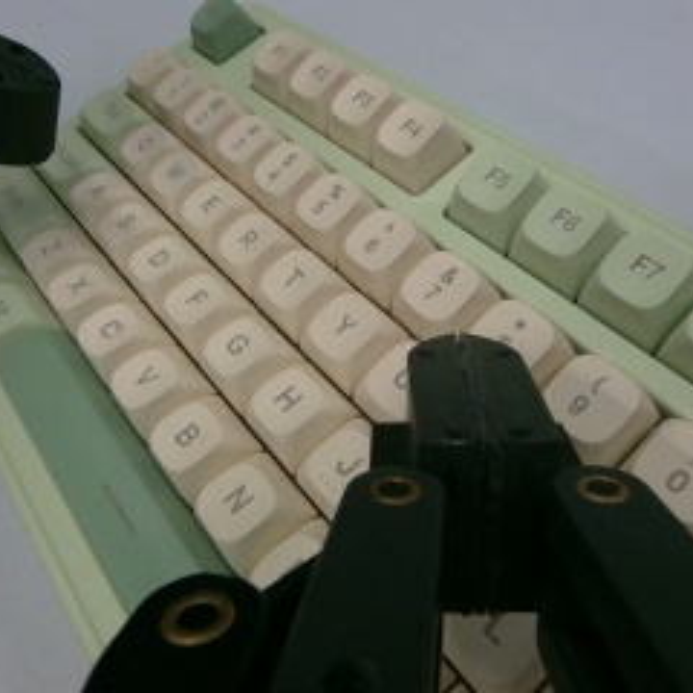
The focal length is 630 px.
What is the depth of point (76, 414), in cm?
13.4
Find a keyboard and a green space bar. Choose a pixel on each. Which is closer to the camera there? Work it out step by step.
Keyboard: pixel (186, 284), depth ≈ 14.7 cm
Green space bar: pixel (151, 547), depth ≈ 11.4 cm
Compare the depths: 11.4 < 14.7
Closer to the camera: green space bar
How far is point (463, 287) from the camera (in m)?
0.126
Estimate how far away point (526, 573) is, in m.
0.073
